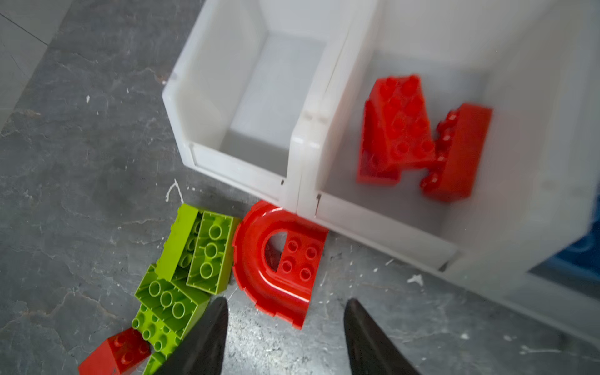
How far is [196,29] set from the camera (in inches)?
6.62

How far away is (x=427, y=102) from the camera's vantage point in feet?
0.621

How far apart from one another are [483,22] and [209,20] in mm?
204

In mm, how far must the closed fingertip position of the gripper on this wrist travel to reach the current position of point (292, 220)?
97

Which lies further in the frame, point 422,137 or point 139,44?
point 139,44

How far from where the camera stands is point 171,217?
0.233 meters

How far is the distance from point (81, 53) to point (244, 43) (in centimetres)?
30.1

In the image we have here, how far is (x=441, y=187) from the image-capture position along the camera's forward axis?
14.7cm

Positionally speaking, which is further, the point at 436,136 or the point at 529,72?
the point at 436,136

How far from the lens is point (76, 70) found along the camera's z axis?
319 mm

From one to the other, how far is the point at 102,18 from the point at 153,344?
0.438 m

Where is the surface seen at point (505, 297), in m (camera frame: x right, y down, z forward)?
(0.131, 0.063, 0.127)

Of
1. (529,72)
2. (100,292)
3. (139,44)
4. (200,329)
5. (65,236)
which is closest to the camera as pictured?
(200,329)

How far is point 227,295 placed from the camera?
20.4 centimetres

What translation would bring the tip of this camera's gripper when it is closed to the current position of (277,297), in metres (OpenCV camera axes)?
(-0.008, 0.039, 0.088)

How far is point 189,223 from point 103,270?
145 millimetres

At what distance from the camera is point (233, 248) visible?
0.641 feet

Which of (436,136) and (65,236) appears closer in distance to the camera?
(436,136)

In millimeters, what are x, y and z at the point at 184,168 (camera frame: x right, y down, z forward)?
(-119, -19, 241)

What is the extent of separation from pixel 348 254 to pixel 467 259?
0.272ft

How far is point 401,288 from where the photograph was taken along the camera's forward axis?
0.172 metres

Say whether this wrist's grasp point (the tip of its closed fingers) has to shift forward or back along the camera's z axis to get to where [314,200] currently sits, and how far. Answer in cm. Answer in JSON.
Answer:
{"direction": "forward", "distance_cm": 5.8}

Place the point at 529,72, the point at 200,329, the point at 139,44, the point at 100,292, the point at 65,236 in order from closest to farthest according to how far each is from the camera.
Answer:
1. the point at 200,329
2. the point at 529,72
3. the point at 100,292
4. the point at 65,236
5. the point at 139,44

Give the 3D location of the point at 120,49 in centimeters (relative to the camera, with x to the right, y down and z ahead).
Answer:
(-24.2, -18.5, 30.4)

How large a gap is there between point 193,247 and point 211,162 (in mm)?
80

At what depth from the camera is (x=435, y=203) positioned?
0.174 m

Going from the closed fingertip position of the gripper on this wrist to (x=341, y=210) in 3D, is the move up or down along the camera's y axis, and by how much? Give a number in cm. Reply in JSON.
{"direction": "up", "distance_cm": 3.4}
